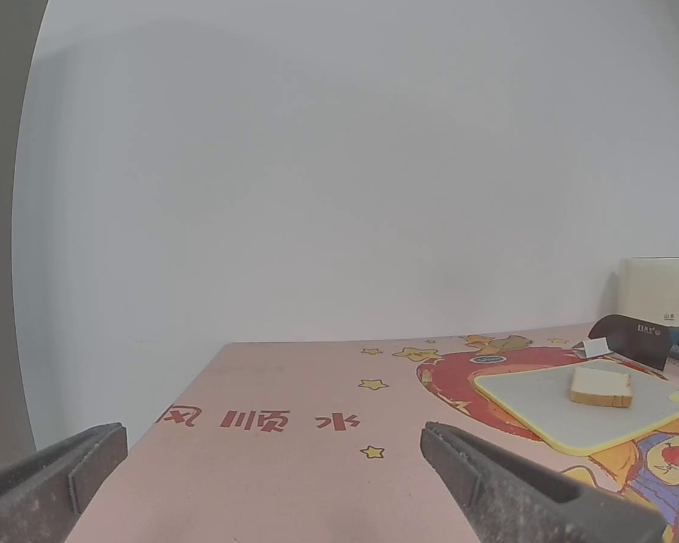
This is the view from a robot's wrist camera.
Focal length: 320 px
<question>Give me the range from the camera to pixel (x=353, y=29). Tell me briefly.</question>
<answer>0.614m or so.</answer>
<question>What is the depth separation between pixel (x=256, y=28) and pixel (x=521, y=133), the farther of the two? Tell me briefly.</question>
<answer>Close to 0.108m.</answer>
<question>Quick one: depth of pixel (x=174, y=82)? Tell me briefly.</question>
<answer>Close to 0.539m.</answer>
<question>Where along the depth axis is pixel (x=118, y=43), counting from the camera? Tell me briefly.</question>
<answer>Approximately 0.512m.</answer>
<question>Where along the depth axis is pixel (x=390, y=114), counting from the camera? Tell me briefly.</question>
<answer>Roughly 0.623m.</answer>
